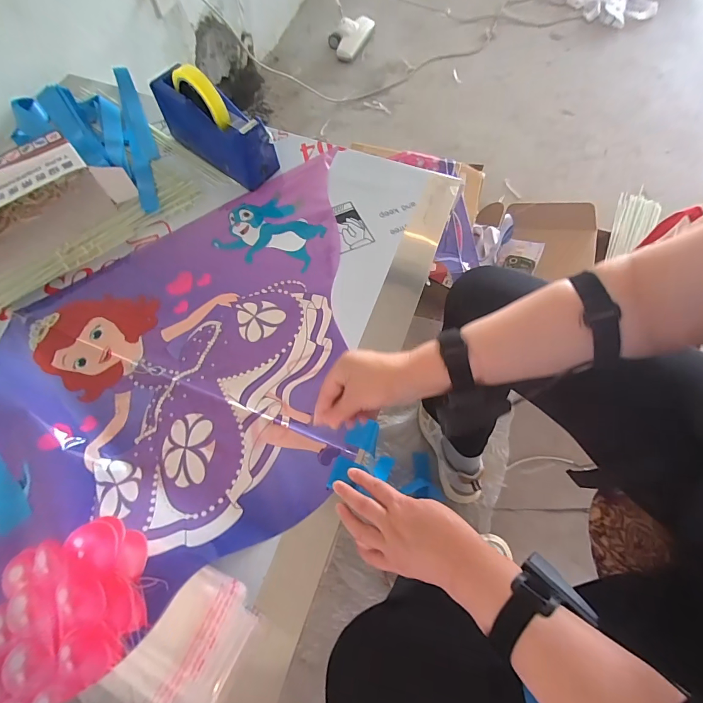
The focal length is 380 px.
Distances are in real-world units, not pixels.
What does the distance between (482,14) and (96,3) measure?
1340 millimetres

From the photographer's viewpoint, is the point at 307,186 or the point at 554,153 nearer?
the point at 307,186

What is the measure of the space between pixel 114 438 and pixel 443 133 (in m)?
1.33

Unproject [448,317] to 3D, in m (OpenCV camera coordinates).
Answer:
(0.148, -0.052, 0.583)

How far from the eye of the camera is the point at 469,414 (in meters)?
0.39

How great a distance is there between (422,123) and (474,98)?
19.9 cm

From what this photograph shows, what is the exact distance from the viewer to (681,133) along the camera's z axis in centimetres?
129.5

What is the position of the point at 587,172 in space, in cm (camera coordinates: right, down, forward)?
(72.7, -55.0, 117.6)

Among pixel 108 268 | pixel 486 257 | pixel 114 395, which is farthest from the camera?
pixel 486 257

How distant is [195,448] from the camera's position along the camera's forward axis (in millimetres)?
476

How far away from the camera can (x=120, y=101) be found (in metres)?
0.70

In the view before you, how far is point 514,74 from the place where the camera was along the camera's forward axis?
4.346ft

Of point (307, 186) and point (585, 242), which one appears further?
point (585, 242)

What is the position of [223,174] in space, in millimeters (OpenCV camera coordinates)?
(-214, -294, 636)

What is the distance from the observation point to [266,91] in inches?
52.76

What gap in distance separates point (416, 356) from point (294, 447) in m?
0.20

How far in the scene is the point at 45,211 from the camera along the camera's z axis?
59.7 centimetres

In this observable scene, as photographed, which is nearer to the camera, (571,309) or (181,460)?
(571,309)

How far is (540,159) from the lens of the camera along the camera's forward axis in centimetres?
121.6

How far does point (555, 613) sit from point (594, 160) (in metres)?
1.36

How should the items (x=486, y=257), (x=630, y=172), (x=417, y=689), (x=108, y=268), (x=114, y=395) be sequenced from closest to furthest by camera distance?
(x=417, y=689)
(x=114, y=395)
(x=108, y=268)
(x=486, y=257)
(x=630, y=172)

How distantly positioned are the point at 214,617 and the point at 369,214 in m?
0.56

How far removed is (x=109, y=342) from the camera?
20.64 inches
